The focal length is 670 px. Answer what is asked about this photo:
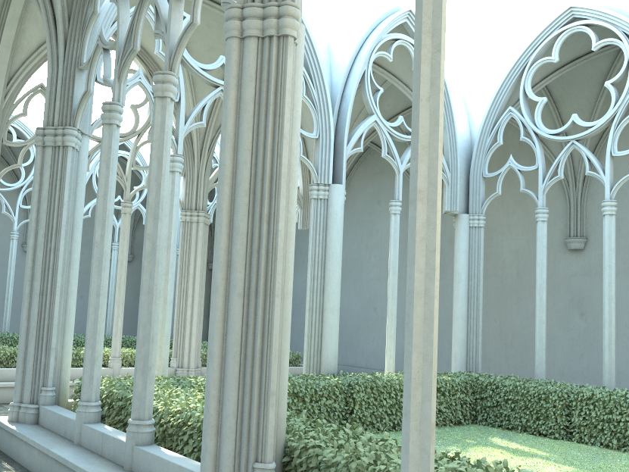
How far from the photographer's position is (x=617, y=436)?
10.1 metres

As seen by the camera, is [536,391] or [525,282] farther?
[525,282]

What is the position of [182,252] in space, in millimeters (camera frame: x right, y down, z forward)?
(-2934, 371, 14841)

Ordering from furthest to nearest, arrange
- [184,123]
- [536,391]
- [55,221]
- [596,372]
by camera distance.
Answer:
[596,372]
[536,391]
[184,123]
[55,221]

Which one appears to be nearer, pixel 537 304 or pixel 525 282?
pixel 537 304

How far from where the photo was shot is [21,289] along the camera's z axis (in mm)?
24567

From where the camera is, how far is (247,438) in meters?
4.57

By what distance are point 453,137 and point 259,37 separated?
30.3 ft

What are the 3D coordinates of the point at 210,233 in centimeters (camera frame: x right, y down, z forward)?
(-464, -10, 2986)

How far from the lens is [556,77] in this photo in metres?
14.2

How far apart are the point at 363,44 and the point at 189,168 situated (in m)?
5.00

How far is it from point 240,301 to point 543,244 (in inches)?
365

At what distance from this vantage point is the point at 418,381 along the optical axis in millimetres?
3528

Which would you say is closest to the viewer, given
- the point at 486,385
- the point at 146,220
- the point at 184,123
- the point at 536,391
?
the point at 146,220

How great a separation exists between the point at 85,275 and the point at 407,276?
2448cm

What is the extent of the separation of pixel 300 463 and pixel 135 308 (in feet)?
78.0

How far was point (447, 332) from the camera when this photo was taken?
19.3 m

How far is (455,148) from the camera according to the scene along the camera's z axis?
13601 mm

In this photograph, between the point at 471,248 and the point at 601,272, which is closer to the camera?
the point at 471,248

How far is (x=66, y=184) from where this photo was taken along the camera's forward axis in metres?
8.38

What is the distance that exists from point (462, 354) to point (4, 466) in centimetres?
887

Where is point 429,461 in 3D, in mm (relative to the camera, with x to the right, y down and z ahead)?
(593, 1160, 3466)

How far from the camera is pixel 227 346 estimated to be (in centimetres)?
467
